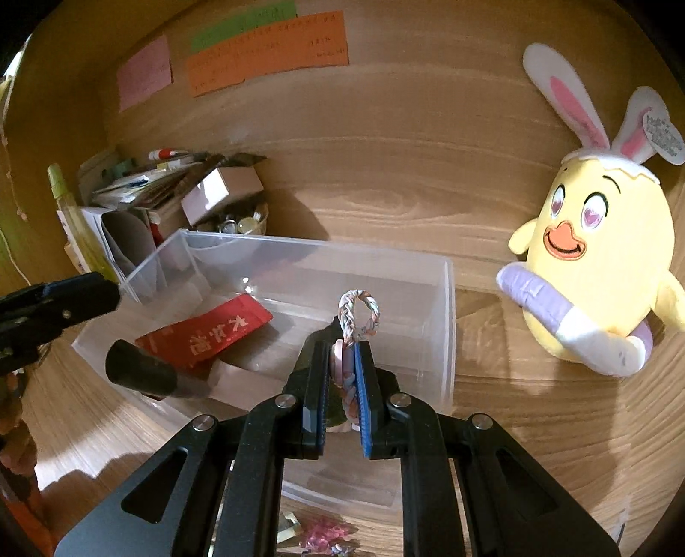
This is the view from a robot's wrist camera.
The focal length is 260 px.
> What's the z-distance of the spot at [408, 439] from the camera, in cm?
The camera sees the spot at [408, 439] at a depth of 6 cm.
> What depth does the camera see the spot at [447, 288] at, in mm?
The range from the camera to the spot at [447, 288] is 151 mm.
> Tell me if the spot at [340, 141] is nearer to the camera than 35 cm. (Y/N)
Y
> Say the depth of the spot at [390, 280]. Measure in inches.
Seen from the camera, the spot at [390, 280] lies at a depth of 8 in.
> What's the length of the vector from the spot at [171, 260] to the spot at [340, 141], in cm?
The spot at [340, 141] lies at a distance from the spot at [171, 260] of about 21 cm.
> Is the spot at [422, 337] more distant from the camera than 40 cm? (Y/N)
N
